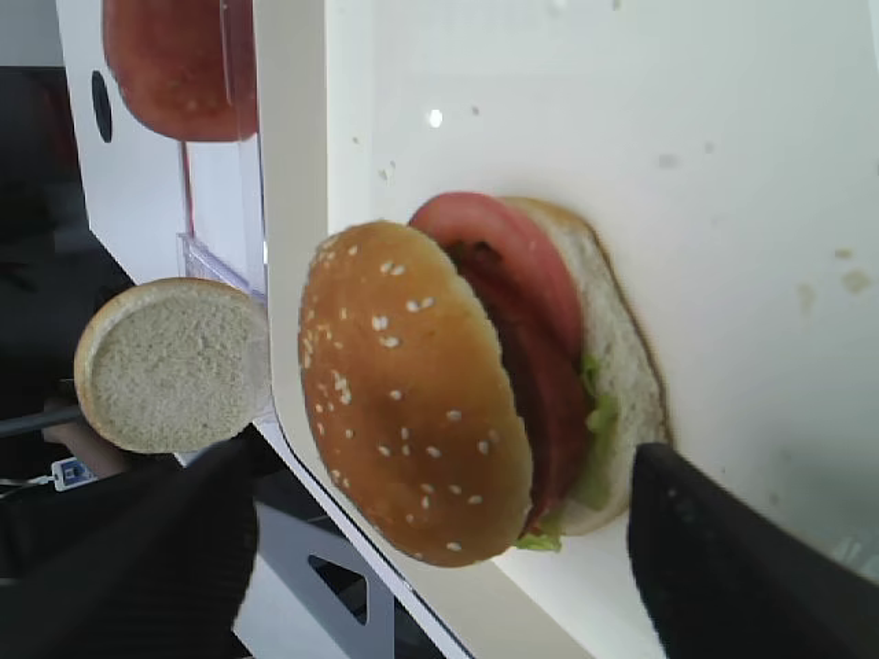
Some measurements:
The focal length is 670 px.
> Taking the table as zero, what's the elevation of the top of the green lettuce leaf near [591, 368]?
0.7 inches
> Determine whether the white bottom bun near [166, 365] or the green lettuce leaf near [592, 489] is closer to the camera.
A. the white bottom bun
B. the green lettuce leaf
B.
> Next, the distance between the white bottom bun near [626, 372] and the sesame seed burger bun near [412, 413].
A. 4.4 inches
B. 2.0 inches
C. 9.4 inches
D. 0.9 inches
B.
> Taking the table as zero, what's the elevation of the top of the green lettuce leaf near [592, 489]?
0.7 inches
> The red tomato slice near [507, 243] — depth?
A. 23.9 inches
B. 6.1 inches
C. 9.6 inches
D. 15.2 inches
B.
